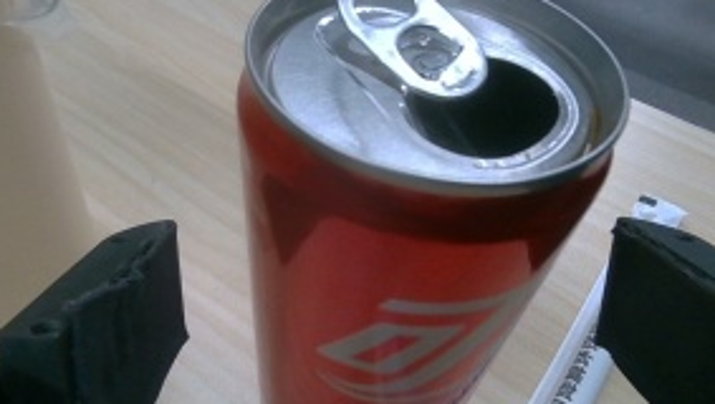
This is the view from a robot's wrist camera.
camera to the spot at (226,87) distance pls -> The camera is 30.5 centimeters from the spot at (226,87).
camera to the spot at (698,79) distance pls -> The camera is 159.3 centimeters from the spot at (698,79).
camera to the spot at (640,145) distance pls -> The camera is 31.2 centimeters from the spot at (640,145).
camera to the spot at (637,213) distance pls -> The camera is 27.2 centimeters from the spot at (637,213).
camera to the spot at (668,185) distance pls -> The camera is 29.1 centimeters from the spot at (668,185).
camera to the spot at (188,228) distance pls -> The camera is 23.6 centimeters from the spot at (188,228).
